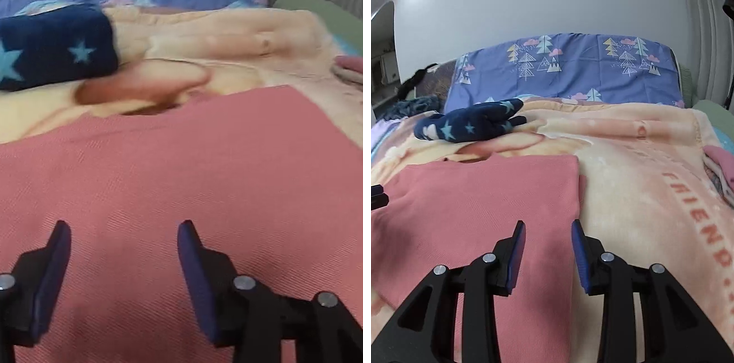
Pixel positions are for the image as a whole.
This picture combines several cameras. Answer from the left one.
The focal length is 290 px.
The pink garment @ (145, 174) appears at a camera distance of 21.9 centimeters.
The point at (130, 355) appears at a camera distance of 12.5 centimeters.
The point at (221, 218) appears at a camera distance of 20.5 centimeters.
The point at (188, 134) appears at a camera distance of 26.0 centimeters.
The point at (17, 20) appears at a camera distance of 26.1 centimeters.
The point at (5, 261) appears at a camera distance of 15.0 centimeters.
